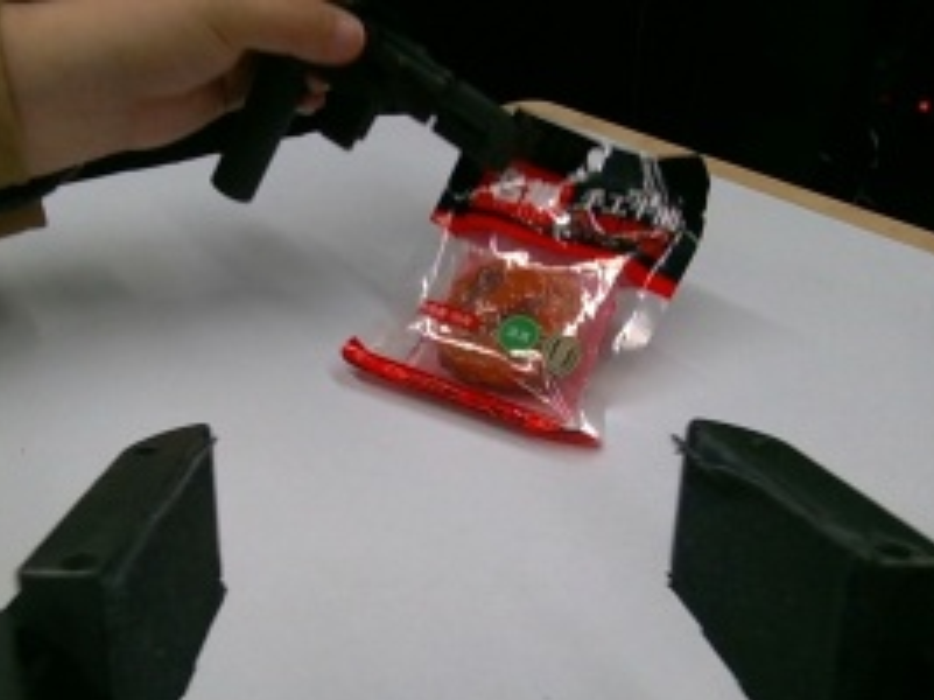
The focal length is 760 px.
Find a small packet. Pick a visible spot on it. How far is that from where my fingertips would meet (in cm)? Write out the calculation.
Where the fingertips would meet: at (443, 478), depth ≈ 11.2 cm
Small packet: at (550, 271), depth ≈ 33.6 cm
Forward = object depth - fingertip depth = 33.6 - 11.2 = 22.4 cm
Right of the fingertips ≈ 6.6 cm
Down from the fingertips ≈ -7.5 cm
Distance = √(forward² + right² + down²) = √(22.4² + 6.6² + (-7.5)²) = 24.5 cm
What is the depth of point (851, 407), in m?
0.308
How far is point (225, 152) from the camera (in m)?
0.377
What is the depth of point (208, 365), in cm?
34.9
